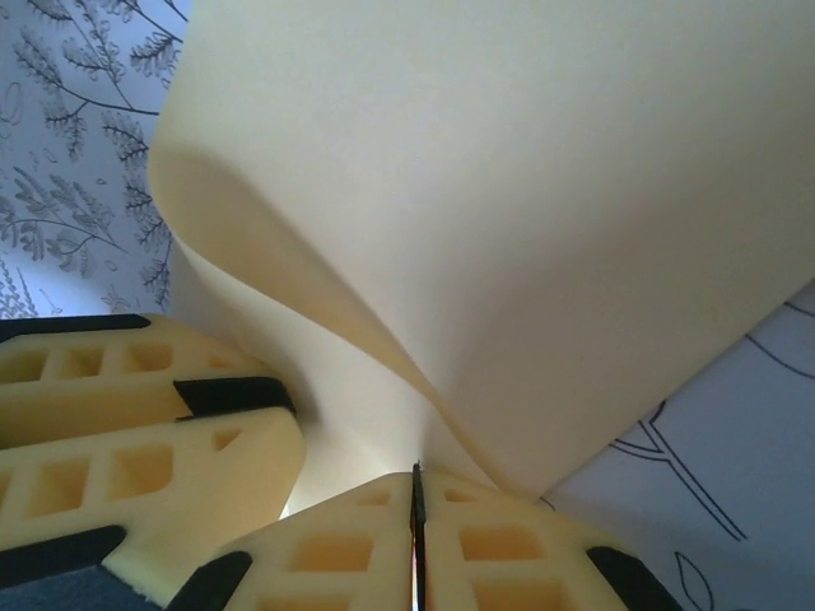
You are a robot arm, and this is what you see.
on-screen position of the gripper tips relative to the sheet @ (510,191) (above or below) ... below
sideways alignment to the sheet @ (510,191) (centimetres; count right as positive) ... 1.2
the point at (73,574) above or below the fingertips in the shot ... below
